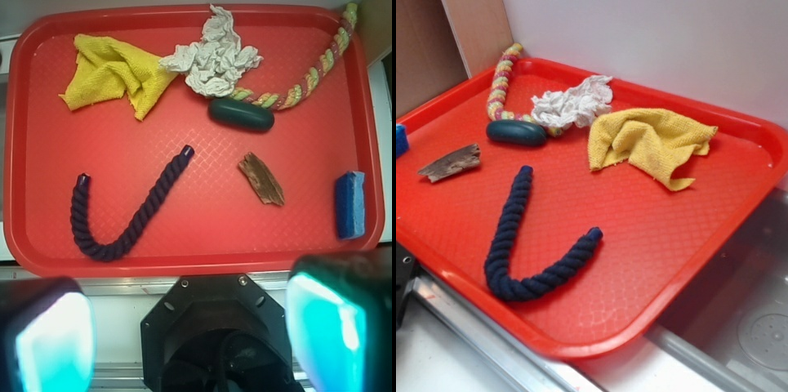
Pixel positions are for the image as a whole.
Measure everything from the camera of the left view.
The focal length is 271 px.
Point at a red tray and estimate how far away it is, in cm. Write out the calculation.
Location: (42, 252)
Endpoints: (4, 145), (375, 135)
Apparent span = √((375 - 4)² + (145 - 135)²) = 371 px
True span ≈ 40.4 cm
Depth = focal length × true span / apparent span = 271 × 40.4 / 371 = 29.5 cm
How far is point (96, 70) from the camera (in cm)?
27.8
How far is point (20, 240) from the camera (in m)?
0.28
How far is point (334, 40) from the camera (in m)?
0.29
